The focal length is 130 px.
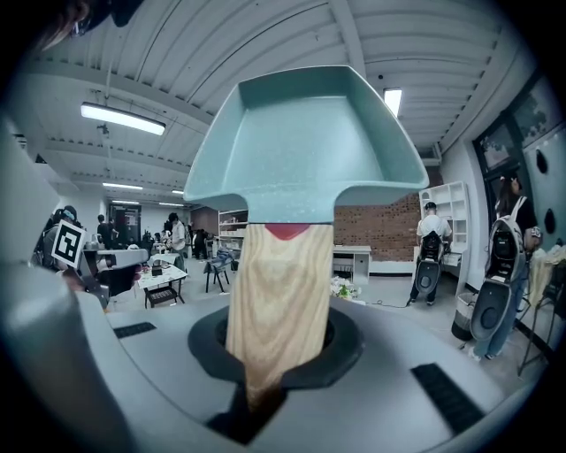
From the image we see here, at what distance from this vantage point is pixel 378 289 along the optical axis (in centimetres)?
216.6

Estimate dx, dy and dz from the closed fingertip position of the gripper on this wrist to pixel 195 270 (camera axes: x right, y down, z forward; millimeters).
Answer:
(-2727, 1458, 3636)

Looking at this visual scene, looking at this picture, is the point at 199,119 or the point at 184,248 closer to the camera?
the point at 199,119

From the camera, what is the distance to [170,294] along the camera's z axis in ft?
5.064

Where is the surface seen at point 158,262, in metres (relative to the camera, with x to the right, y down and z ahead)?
(-2.473, 0.797, 2.111)

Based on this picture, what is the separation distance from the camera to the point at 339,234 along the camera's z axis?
3349 millimetres

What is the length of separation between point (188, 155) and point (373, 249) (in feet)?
16.320

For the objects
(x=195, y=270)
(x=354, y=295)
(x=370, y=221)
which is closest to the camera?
(x=354, y=295)

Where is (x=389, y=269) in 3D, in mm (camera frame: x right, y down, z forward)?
(2680, 1135, 2654)

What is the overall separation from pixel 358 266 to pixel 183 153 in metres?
4.883

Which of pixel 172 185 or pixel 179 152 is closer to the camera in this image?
pixel 179 152

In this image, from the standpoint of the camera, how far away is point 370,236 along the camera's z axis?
293.3 centimetres

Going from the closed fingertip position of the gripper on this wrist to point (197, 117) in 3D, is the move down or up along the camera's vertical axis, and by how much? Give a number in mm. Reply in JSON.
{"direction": "up", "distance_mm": 1549}

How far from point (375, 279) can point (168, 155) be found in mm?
5698

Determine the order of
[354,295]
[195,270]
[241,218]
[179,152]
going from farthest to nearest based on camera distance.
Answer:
[241,218] → [195,270] → [179,152] → [354,295]

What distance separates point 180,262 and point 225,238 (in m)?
2.191

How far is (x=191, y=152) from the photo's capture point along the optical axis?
2487mm

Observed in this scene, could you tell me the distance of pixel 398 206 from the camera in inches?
101.64

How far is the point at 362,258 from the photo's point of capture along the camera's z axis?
2.865m

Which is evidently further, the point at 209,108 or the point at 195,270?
the point at 195,270

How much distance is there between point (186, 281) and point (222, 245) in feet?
7.250

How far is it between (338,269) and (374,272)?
3.058 ft

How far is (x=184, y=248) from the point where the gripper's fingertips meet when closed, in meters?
3.581

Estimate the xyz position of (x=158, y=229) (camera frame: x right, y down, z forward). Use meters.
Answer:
(-6.776, 0.357, 5.947)

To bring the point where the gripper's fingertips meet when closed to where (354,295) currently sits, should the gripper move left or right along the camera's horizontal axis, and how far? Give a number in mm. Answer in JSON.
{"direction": "right", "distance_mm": 439}

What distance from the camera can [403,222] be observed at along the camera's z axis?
2.520m

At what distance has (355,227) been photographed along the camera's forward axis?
10.289 ft
